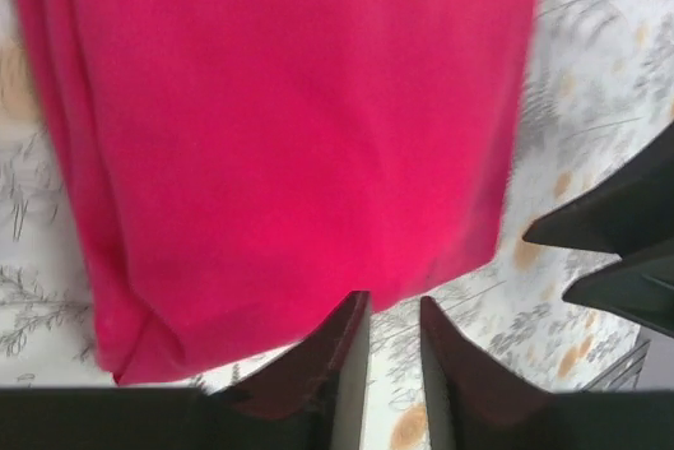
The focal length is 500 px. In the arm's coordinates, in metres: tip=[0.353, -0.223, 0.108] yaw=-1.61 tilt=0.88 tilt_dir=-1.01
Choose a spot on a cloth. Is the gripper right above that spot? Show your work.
Cloth: at (261, 119)
Where the gripper would land: (253, 230)
Gap right in the image ≈ 0.010 m
Gap up in the image ≈ 0.043 m
Image right, in the arm's axes = (cos(yaw), sin(yaw)) = (cos(-1.61), sin(-1.61)) = (-0.039, -0.999)
Image up, in the arm's axes = (-sin(yaw), cos(yaw)) = (0.999, -0.039)
Move = gap right × image right + gap up × image up = 0.010 × (-0.039, -0.999) + 0.043 × (0.999, -0.039) = (0.043, -0.012) m
Goal = tip + move = (0.353, -0.223) + (0.043, -0.012) = (0.396, -0.235) m
Distance to move = √(0.043² + (-0.012)²) = 0.045 m
Lined up (within 0.02 m)? 0.045 ≥ 0.02, so no
